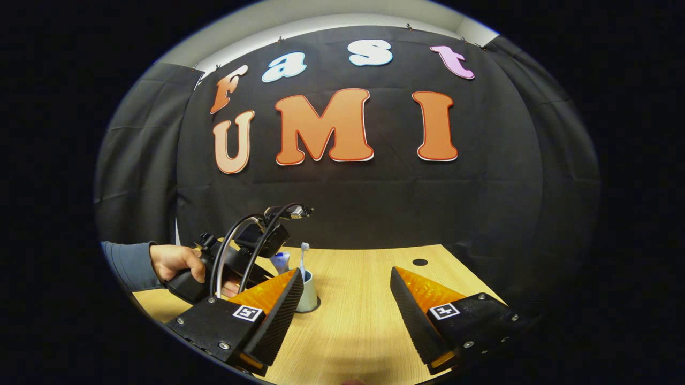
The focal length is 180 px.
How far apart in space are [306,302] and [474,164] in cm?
71.1

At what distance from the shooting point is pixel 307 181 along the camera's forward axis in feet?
2.009

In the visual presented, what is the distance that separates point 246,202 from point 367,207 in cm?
53.3

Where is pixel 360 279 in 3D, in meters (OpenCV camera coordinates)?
(0.044, 0.268, 0.436)

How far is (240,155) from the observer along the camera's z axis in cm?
64.0

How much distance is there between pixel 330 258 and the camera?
22.78 inches

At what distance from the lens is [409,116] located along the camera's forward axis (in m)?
0.493

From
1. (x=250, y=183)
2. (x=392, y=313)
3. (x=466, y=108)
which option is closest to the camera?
(x=392, y=313)

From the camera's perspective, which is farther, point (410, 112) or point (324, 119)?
point (324, 119)

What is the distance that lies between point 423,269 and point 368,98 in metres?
0.672

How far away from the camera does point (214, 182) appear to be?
69.4cm

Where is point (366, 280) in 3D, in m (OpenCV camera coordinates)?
(0.061, 0.268, 0.428)

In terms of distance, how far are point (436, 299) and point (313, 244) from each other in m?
0.638

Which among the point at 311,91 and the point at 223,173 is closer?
the point at 311,91

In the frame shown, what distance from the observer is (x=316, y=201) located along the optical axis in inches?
24.67

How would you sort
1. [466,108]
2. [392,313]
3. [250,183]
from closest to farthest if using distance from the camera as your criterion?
[392,313], [466,108], [250,183]

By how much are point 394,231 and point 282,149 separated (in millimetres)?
551

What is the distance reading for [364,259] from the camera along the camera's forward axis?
0.564 m

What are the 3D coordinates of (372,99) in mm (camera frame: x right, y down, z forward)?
(96, -391, 503)

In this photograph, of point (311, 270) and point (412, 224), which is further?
point (412, 224)

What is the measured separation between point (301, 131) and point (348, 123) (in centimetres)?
17.8

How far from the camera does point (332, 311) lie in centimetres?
30.4

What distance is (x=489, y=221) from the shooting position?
52.1cm
